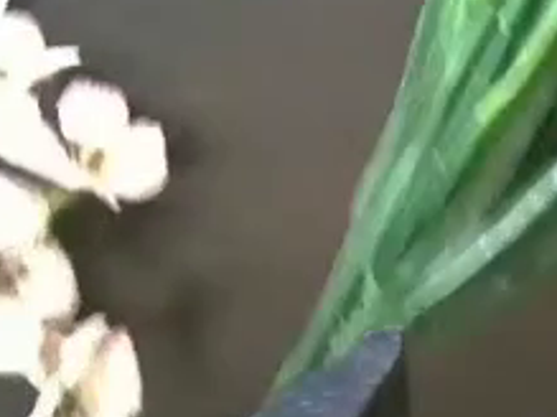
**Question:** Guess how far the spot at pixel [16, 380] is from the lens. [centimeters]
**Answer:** ~23.4cm

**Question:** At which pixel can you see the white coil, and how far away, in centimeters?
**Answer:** I'd need a view that shows the white coil, and this one doesn't.

